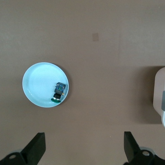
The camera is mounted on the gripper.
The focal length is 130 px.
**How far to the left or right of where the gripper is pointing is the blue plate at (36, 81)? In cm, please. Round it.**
It comes to 23cm left.

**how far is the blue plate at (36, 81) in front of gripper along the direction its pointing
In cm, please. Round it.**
Still 38cm.

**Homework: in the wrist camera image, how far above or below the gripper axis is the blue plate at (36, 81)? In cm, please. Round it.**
Approximately 4cm up.

